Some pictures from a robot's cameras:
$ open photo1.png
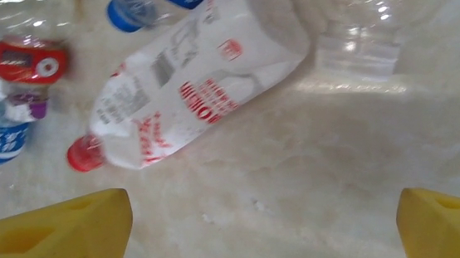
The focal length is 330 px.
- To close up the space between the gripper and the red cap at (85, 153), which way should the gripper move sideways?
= left
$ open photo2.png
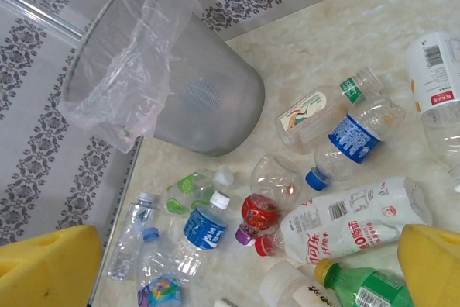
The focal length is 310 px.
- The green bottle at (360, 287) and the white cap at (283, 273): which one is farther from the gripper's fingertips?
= white cap
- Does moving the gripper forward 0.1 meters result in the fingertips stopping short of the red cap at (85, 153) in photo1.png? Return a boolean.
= True
